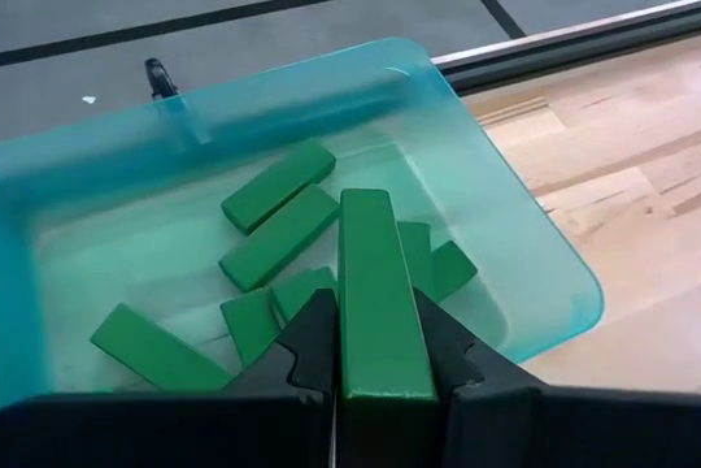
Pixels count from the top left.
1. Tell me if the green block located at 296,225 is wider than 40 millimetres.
No
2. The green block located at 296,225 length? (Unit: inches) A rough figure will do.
3 inches
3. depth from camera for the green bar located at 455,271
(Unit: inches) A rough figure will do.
9 inches
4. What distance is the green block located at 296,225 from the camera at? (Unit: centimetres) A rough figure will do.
24 centimetres
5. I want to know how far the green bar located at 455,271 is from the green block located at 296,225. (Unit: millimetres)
92 millimetres
